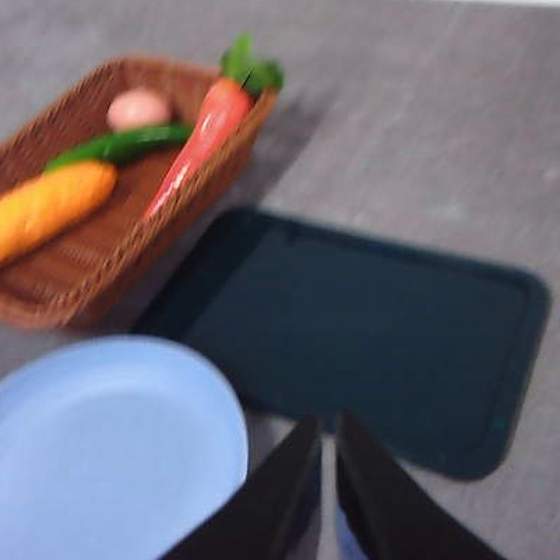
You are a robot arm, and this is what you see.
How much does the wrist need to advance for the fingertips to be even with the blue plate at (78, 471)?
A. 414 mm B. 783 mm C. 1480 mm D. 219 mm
D.
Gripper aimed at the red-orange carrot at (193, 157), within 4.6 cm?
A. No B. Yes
A.
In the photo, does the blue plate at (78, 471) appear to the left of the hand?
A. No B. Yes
B.
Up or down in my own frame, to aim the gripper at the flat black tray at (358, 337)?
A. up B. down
B.
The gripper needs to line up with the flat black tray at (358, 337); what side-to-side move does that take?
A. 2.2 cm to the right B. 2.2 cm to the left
A.
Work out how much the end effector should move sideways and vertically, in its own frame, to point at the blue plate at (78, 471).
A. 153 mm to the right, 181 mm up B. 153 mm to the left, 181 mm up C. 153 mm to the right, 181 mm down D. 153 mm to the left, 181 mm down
D.
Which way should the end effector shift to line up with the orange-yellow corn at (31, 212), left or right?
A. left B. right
A.
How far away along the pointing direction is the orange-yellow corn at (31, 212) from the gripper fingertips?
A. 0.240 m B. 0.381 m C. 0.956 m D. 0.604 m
B.
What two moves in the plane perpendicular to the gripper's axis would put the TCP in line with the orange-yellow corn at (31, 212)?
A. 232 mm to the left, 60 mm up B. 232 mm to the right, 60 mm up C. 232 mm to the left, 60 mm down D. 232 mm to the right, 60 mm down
C.
